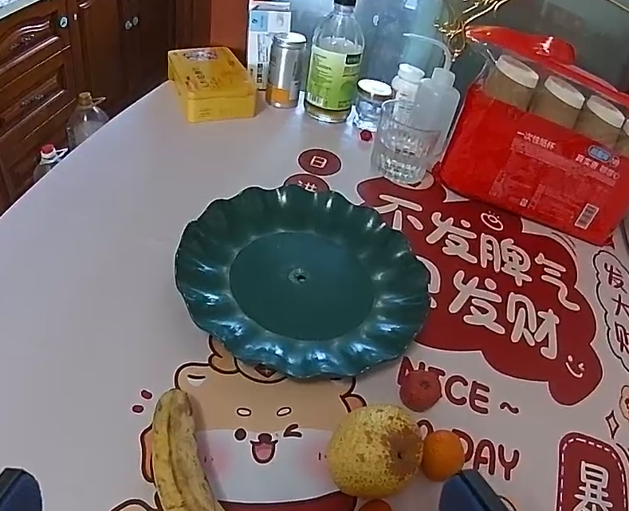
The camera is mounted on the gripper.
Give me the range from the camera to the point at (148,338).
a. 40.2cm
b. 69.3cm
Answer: a.
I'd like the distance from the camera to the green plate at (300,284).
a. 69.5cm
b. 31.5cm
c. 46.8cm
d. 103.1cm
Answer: c.
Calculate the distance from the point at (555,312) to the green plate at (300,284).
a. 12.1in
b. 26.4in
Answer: a.
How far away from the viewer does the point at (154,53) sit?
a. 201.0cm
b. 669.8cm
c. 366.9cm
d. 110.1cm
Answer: a.
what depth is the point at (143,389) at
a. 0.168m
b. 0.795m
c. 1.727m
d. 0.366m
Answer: d.
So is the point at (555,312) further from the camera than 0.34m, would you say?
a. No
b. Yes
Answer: b.
